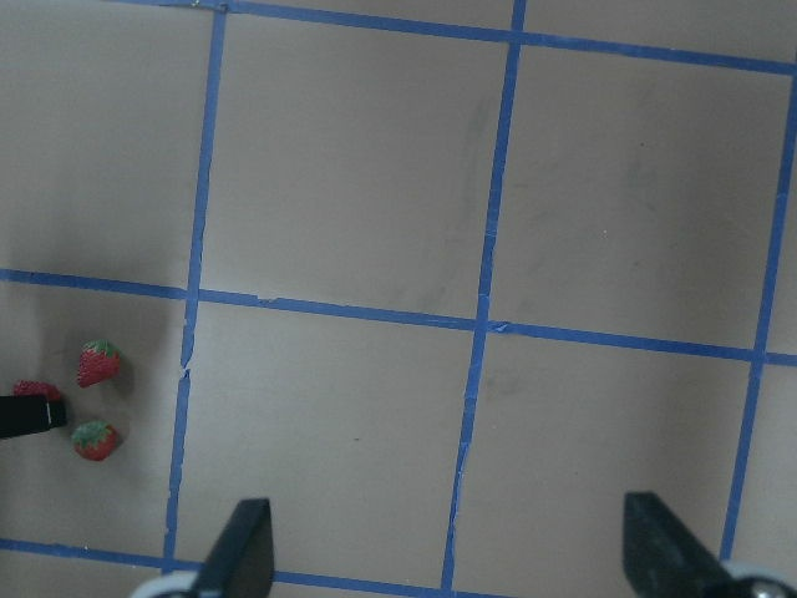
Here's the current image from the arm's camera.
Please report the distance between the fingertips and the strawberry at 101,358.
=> 39.2 cm
